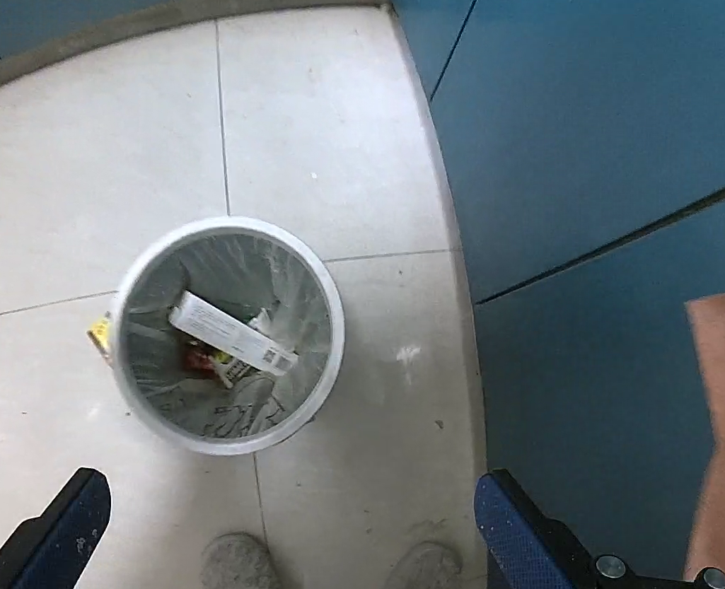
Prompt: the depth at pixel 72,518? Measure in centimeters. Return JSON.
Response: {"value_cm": 7.5}

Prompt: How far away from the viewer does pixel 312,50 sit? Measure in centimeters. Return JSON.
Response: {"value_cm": 78.1}

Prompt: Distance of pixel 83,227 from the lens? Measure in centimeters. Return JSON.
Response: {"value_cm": 66.7}

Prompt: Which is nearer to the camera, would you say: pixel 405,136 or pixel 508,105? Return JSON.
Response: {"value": "pixel 508,105"}

